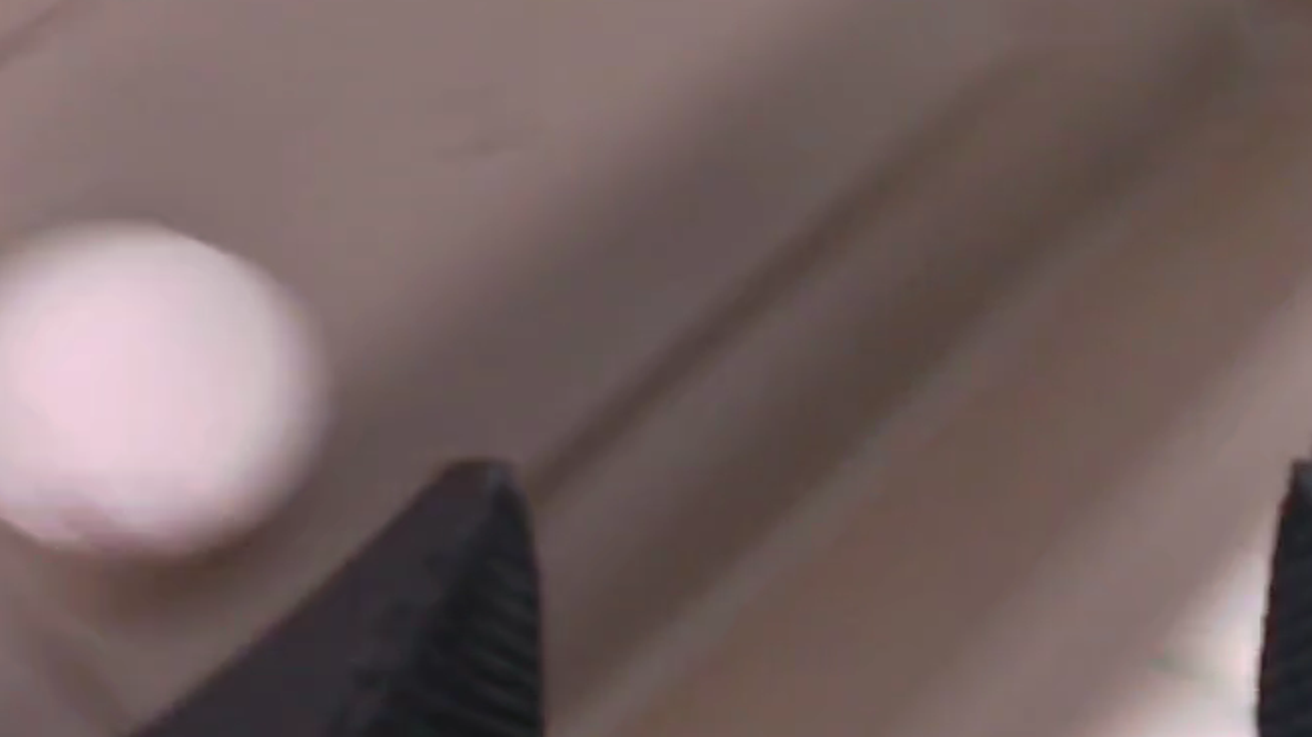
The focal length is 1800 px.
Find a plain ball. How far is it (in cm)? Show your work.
Pixel: (125, 391)
Edge pixels: (127, 225), (127, 555)
Span in pixels = 555 - 225 = 330 px
Real span: about 4.5 cm
Distance from the camera = focal length * real span / span in pixels = 1800 * 4.5 / 330 = 24.5 cm
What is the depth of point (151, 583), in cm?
23.1
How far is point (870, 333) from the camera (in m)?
0.27
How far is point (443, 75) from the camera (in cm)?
27.1
